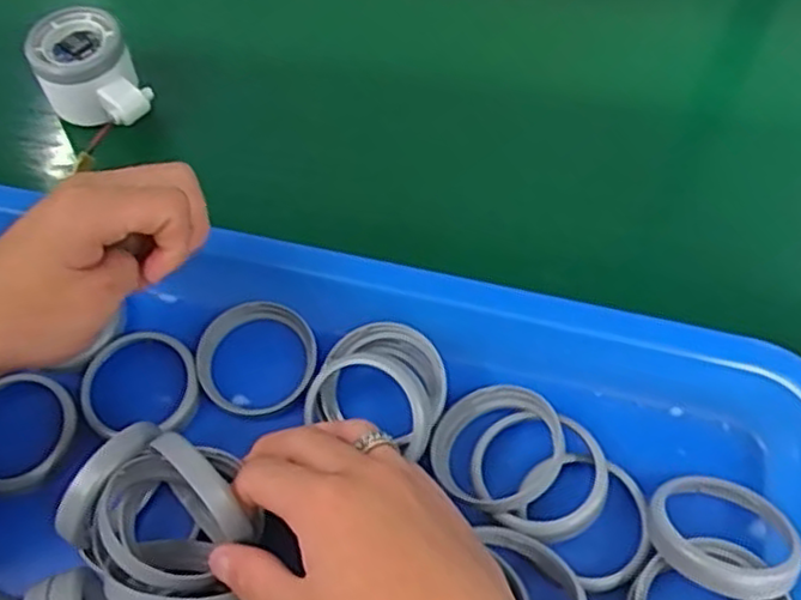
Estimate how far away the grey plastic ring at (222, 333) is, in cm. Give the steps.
Opposite edges: (195, 359), (317, 359)
Physical size ~ 6.1 cm
Size in pixels = 317 - 195 = 122 px
Focal length ~ 830 px
Depth = focal length * physical size / size in pixels = 830 * 6.1 / 122 = 41.5 cm
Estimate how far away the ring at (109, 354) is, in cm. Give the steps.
Opposite edges: (79, 389), (199, 388)
Physical size ~ 6.0 cm
Size in pixels = sqrt((199 - 79)**2 + (389 - 388)**2) = 120 px
Depth = focal length * physical size / size in pixels = 830 * 6.0 / 120 = 41.5 cm
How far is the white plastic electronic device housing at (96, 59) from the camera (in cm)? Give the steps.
Opposite edges: (64, 8), (122, 126)
Physical size ~ 8.2 cm
Size in pixels = sqrt((122 - 64)**2 + (126 - 8)**2) = 131 px
Depth = focal length * physical size / size in pixels = 830 * 8.2 / 131 = 52.0 cm
